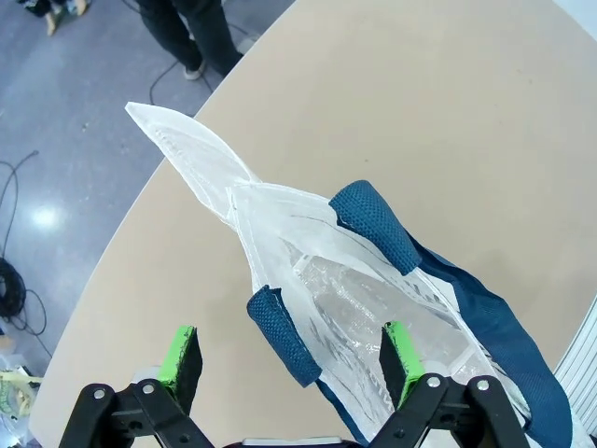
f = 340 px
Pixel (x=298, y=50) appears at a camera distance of 37.4 cm.
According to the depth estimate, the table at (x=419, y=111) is 36.2 cm from the camera.
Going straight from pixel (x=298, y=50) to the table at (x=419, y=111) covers 16.2 cm.
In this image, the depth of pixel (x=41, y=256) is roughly 136.5 cm.
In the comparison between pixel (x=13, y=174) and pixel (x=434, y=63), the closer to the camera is pixel (x=434, y=63).
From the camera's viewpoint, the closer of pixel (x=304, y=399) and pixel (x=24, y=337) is pixel (x=304, y=399).
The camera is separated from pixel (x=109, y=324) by 38.3 cm.
